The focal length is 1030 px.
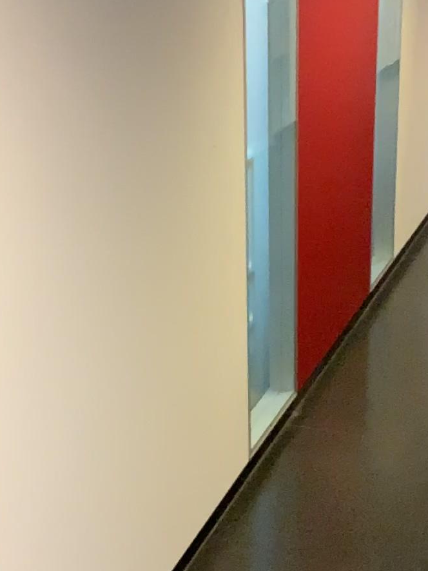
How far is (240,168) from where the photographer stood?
2.93 m

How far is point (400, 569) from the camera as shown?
8.50 ft

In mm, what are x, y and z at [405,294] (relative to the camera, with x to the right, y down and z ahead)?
(839, 38, 4488)

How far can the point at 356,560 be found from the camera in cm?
264

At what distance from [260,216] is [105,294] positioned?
1146 mm

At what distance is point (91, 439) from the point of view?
2027mm

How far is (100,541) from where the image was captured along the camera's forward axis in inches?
82.9

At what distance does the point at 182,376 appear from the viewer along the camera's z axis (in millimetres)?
2483

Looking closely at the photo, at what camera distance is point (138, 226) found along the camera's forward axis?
214 centimetres

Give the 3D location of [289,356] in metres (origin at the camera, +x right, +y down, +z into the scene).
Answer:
(0.25, 0.24, 3.40)

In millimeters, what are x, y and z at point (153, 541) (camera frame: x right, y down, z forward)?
(-139, 591, 2414)

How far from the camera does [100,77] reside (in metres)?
1.91

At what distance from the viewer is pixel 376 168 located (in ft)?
13.7
